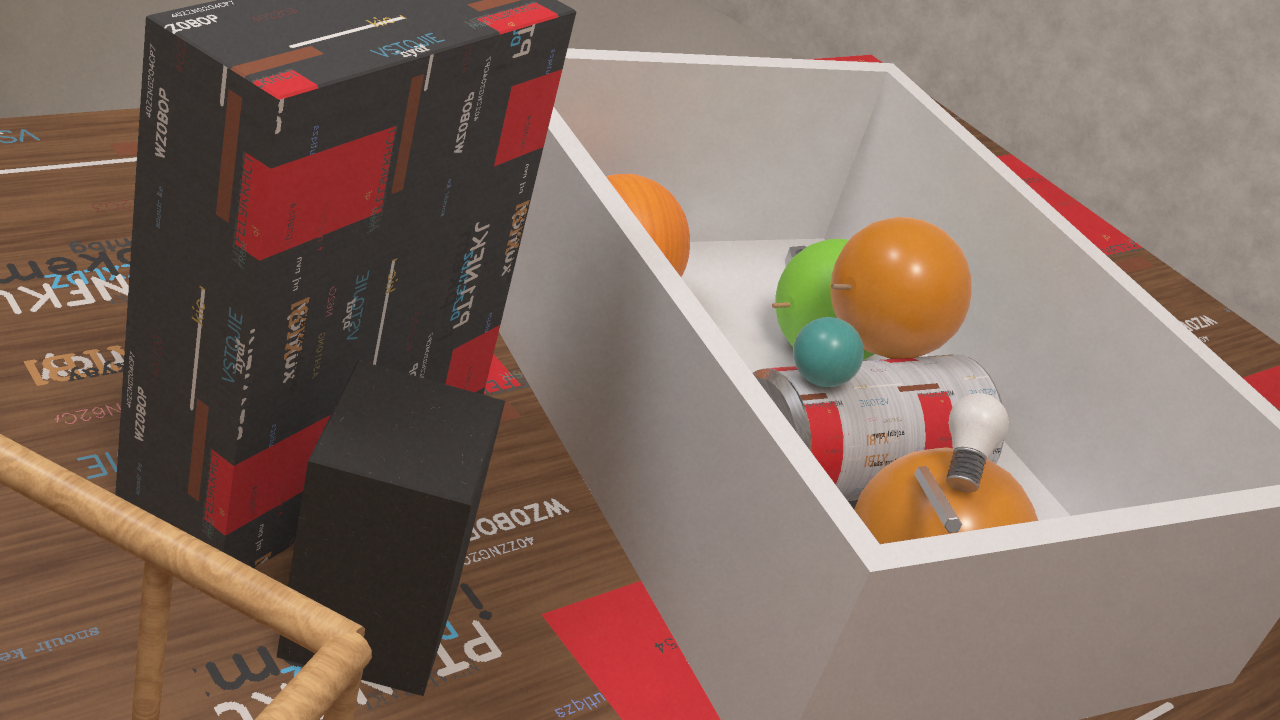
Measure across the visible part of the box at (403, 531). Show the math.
Actual size ≈ 5.9 cm
Opposite edges: (301, 504), (467, 548)
Size in pixels = √((467 − 301)² + (548 − 504)²) = 172 px
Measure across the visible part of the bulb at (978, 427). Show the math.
Actual size ≈ 4.0 cm
Opposite edges: (975, 490), (980, 393)
Size in pixels = √((980 − 975)² + (490 − 393)²) = 97 px
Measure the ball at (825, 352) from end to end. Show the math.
Actual size ≈ 3.1 cm
Opposite edges: (793, 352), (863, 352)
Size in pixels = 863 − 793 = 70 px
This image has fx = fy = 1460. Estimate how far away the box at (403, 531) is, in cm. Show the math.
Depth = focal length × actual size ÷ size in pixels = 1460 × 5.9 ÷ 172 = 50.1 cm
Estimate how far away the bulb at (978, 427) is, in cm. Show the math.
Depth = focal length × actual size ÷ size in pixels = 1460 × 4.0 ÷ 97 = 60.2 cm
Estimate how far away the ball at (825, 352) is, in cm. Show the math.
Depth = focal length × actual size ÷ size in pixels = 1460 × 3.1 ÷ 70 = 64.7 cm
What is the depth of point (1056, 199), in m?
1.068
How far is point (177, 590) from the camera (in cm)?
56.3
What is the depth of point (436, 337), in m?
0.605
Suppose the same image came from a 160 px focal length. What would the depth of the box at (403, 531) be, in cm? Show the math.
Depth = focal length × actual size ÷ size in pixels = 160 × 5.9 ÷ 172 = 5.5 cm
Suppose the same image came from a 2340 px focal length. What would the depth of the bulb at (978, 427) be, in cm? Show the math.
Depth = focal length × actual size ÷ size in pixels = 2340 × 4.0 ÷ 97 = 96.5 cm
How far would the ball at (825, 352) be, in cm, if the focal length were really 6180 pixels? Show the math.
Depth = focal length × actual size ÷ size in pixels = 6180 × 3.1 ÷ 70 = 273.7 cm
